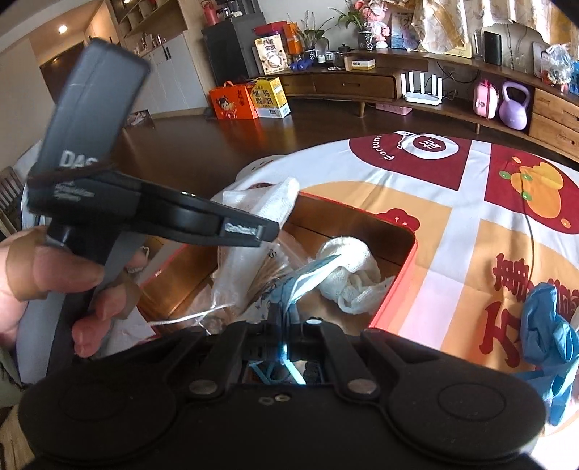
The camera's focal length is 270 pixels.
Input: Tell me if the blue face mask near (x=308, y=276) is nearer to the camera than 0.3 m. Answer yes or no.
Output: Yes
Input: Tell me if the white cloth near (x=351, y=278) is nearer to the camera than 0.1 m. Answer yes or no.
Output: No
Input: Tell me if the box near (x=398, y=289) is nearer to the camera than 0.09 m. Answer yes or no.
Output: No
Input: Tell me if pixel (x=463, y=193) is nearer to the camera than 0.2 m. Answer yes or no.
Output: No
